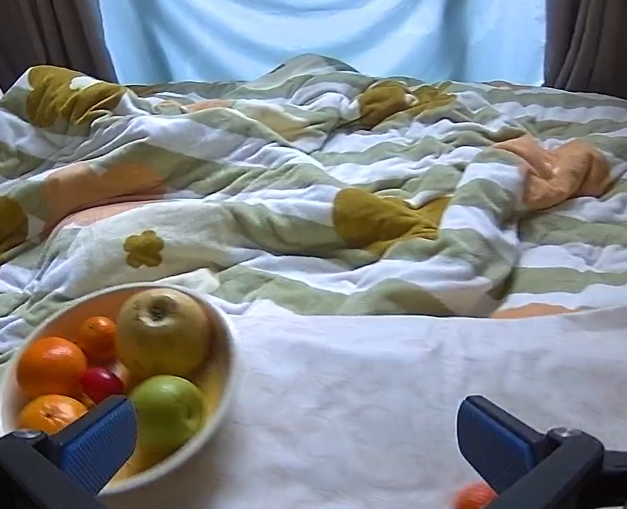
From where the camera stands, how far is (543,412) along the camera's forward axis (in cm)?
33.3

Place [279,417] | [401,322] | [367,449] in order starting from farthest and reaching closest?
[401,322] → [279,417] → [367,449]

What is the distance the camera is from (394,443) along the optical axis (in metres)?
0.332

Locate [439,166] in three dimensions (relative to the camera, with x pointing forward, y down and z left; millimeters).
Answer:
(916, -157, -222)

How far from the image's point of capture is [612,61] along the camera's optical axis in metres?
1.183

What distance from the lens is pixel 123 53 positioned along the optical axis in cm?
152.0

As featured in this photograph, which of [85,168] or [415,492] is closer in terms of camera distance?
[415,492]

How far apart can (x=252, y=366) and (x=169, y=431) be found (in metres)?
0.101

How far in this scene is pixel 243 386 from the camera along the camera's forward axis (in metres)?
0.384

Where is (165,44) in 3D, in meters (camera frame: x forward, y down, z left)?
(1.523, -0.659, 0.455)

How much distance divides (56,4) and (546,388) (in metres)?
1.519

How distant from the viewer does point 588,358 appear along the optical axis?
364mm

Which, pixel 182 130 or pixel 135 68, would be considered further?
pixel 135 68

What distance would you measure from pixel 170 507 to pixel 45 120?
0.991m

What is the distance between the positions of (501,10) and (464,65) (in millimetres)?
205

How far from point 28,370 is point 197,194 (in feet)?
2.006

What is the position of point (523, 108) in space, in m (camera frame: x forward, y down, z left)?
(1.093, -0.329, -0.469)

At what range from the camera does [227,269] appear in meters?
0.791

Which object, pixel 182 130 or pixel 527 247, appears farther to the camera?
pixel 182 130

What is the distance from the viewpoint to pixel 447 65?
1.451m

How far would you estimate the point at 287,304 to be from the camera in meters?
0.702

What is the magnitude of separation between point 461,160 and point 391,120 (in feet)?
0.785

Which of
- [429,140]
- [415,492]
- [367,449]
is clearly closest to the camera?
[415,492]
